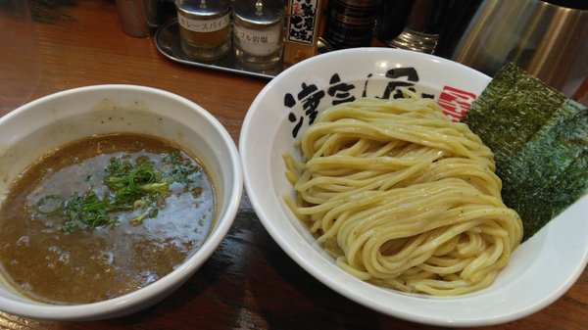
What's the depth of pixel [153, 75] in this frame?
45.5 centimetres
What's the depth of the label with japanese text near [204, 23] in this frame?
44.7 centimetres
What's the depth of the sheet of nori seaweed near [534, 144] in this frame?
35.0 centimetres
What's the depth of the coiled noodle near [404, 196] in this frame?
31.0 centimetres
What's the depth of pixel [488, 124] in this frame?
37.1 centimetres
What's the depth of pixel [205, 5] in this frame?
44.5 centimetres
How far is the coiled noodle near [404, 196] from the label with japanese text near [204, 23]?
24.5 centimetres
